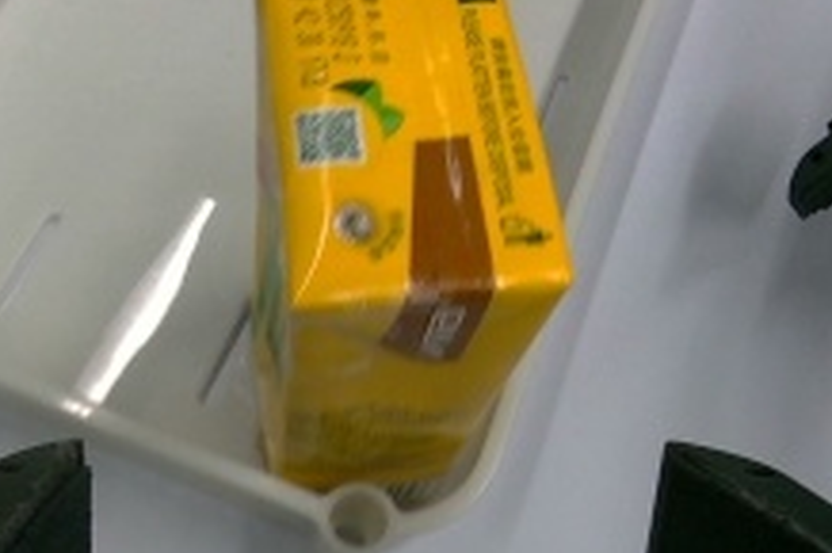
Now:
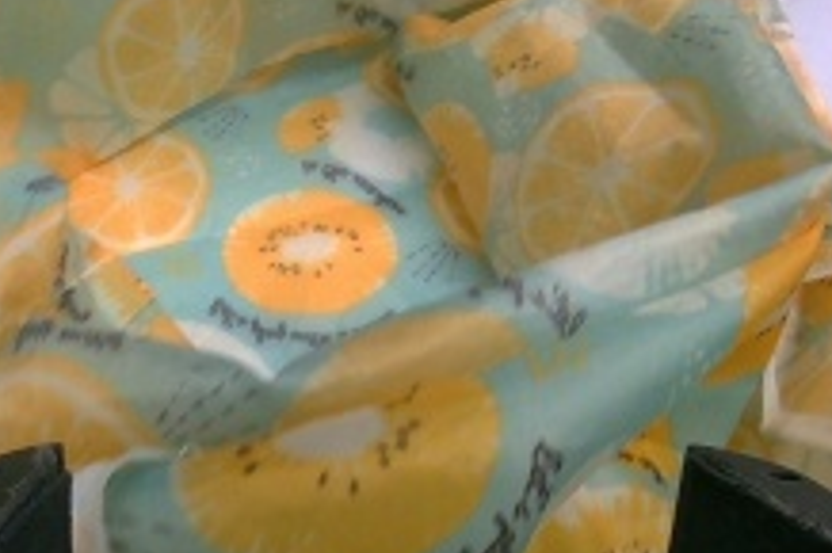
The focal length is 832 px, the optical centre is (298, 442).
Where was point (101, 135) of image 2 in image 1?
out of view
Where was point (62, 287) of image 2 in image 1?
out of view
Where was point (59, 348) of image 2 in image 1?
out of view
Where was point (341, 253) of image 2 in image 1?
out of view
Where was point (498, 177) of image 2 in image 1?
out of view
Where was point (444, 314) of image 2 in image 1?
out of view
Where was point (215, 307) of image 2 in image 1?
out of view
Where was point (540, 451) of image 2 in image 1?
out of view
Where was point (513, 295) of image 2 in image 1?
out of view
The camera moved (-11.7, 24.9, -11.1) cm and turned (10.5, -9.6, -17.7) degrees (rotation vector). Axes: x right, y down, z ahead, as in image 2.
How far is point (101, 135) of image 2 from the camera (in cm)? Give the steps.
Match in image 1: out of view, so can't triangulate
Depth ≈ 23.9 cm
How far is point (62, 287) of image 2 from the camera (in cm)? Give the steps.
Match in image 1: out of view, so can't triangulate
Depth ≈ 20.1 cm
